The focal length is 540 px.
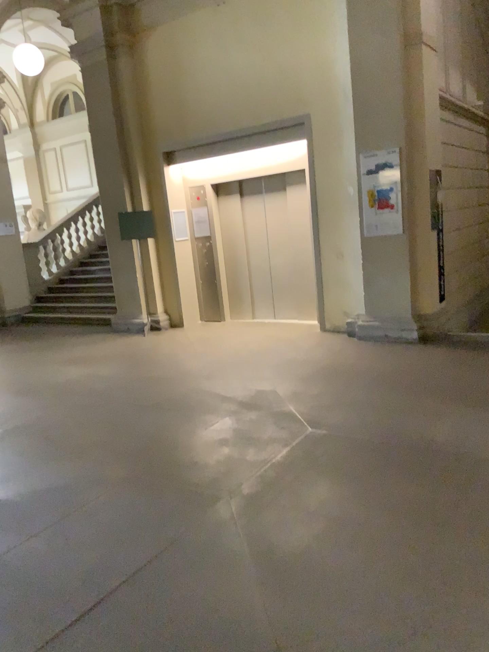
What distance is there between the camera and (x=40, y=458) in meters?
3.83

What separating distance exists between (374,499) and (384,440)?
75 cm

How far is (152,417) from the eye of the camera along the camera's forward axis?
4395mm

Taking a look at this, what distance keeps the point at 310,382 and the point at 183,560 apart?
2627 millimetres

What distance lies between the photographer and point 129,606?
220 cm

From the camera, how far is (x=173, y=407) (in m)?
4.58

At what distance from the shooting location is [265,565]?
7.80ft

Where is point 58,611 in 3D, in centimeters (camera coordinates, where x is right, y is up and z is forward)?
(-75, -119, 221)

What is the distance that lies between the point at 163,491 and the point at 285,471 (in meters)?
0.73

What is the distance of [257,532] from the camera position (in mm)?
2631

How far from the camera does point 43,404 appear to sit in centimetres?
496

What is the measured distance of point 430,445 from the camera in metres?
3.39

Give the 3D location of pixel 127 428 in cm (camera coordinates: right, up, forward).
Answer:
(-90, -85, 423)

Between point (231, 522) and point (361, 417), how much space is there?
1.55m

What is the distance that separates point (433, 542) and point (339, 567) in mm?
457

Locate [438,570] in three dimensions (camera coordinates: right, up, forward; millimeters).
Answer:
(801, -1035, 2232)

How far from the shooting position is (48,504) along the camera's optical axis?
10.3 ft

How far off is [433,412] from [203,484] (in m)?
1.77
